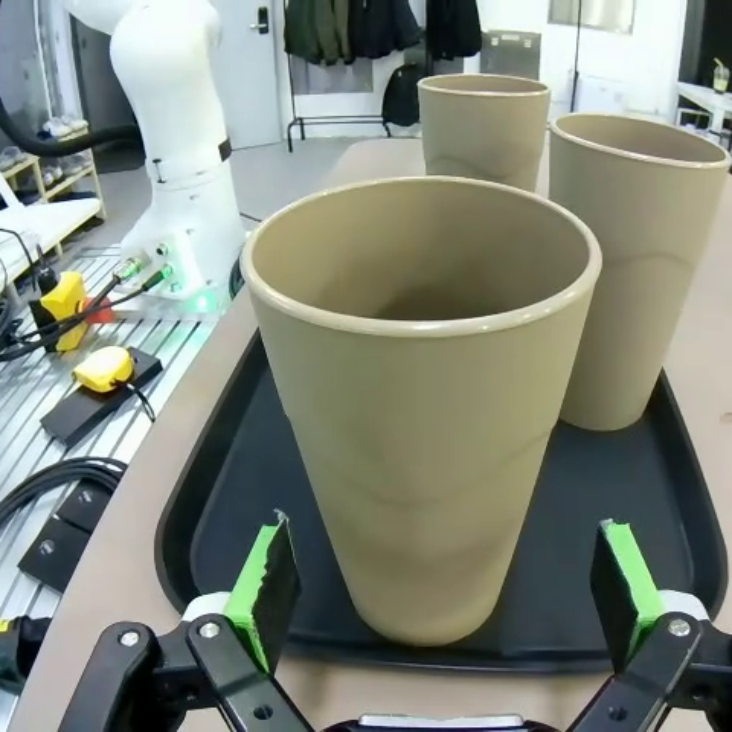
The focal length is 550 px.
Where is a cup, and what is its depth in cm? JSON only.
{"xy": [423, 304], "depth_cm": 18.5}
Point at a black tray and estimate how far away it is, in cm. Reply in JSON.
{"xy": [636, 476], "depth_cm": 27.5}
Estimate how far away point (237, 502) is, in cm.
26.3
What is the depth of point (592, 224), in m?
0.223
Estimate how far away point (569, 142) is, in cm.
21.1
